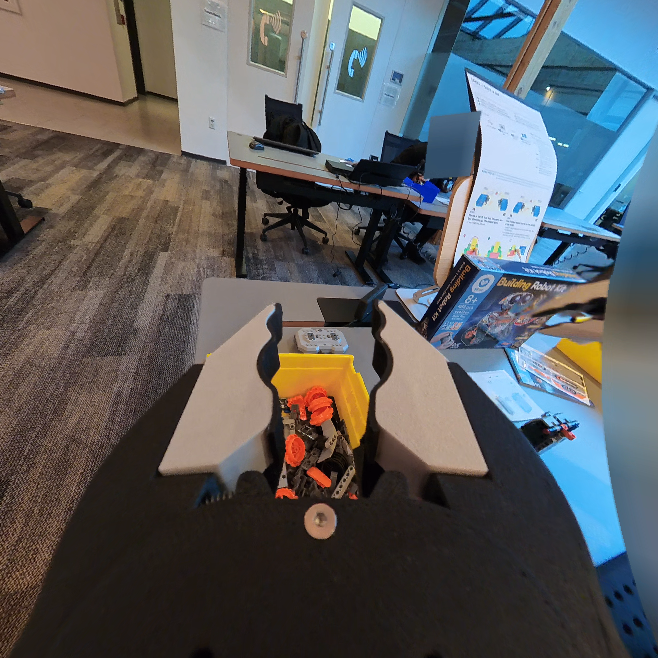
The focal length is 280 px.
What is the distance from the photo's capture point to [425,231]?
2.782 m

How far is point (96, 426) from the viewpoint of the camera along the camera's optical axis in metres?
1.014

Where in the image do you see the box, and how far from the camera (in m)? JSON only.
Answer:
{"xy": [488, 313], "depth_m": 0.616}

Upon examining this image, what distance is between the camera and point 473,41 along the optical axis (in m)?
3.346

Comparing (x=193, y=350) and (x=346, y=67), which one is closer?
(x=193, y=350)

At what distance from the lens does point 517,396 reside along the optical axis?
2.001 feet

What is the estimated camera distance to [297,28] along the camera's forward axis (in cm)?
320.3

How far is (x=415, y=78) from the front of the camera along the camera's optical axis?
3.901 meters

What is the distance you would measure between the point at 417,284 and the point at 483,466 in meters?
2.610

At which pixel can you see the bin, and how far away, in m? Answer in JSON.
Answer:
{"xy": [351, 384], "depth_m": 0.420}

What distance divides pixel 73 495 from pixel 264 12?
15.114ft

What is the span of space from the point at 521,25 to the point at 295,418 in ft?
17.088

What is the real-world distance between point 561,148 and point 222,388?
675.1 centimetres

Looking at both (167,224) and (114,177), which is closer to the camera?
(167,224)

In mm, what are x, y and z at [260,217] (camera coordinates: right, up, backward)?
(-700, 1142, -2826)

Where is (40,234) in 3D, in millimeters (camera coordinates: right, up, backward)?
(-1842, 602, -1766)

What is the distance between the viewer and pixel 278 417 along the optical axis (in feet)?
0.244

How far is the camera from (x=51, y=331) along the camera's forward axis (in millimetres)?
1261

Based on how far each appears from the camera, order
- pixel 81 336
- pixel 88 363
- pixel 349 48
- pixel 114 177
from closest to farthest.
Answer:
pixel 88 363, pixel 81 336, pixel 114 177, pixel 349 48
